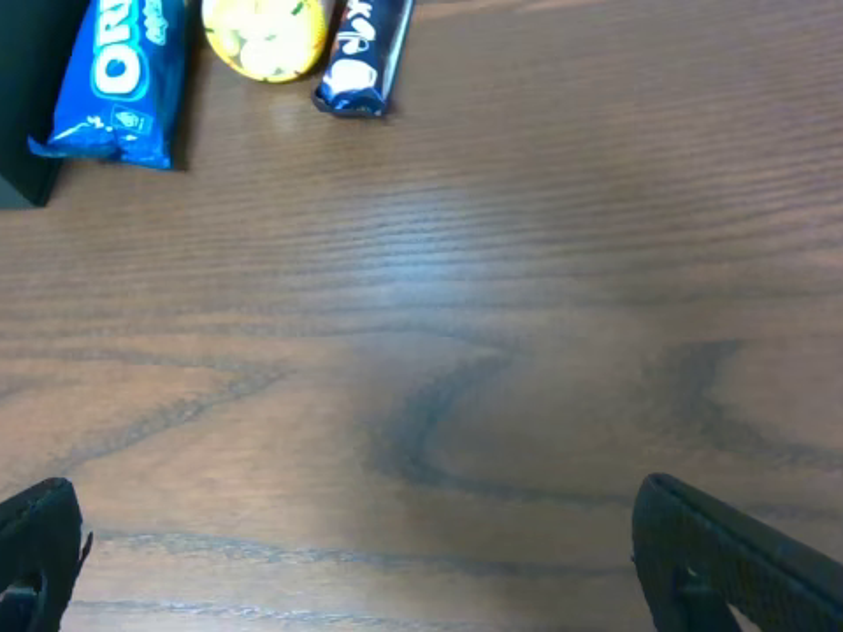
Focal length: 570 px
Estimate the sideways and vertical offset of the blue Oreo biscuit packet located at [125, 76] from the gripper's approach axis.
left 3.9 in and up 2.5 in
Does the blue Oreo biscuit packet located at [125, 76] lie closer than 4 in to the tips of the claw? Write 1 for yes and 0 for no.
0
